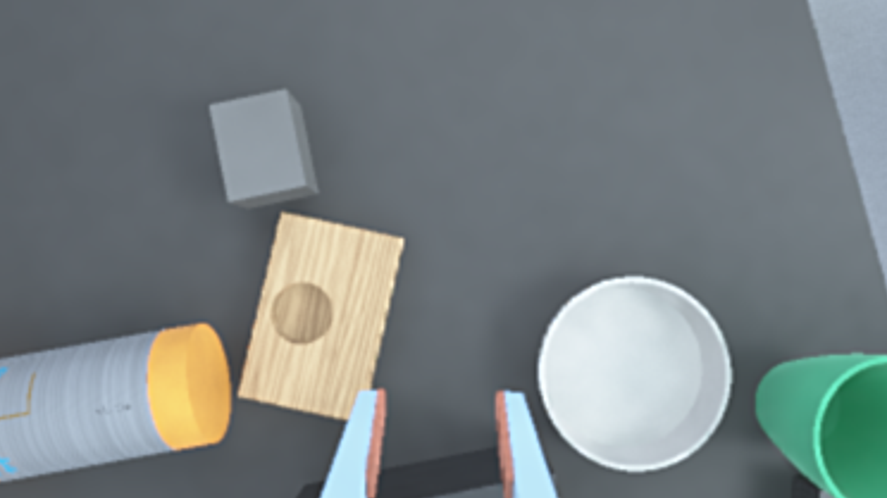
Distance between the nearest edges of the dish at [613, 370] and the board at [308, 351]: 3 in
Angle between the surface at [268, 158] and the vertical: 90 deg
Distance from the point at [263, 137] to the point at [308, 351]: 4 in
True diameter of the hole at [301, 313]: 1 in
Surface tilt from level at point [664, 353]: 0 deg
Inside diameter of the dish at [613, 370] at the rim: 3 in
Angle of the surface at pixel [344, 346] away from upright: 90 deg
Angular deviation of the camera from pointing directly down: 2 deg
